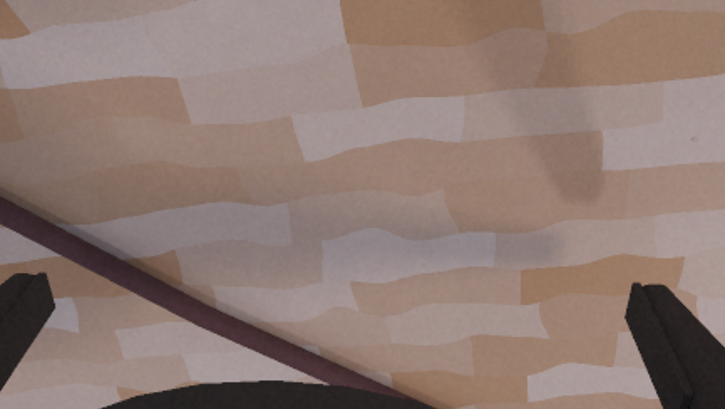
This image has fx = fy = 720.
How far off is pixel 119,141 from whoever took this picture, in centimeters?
approximately 13.9 centimeters
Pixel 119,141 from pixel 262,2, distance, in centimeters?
approximately 4.1 centimeters
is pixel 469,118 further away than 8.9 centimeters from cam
yes
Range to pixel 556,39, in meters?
approximately 0.121 meters
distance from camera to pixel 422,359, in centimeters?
approximately 16.3 centimeters
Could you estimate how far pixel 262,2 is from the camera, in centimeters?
approximately 12.2 centimeters
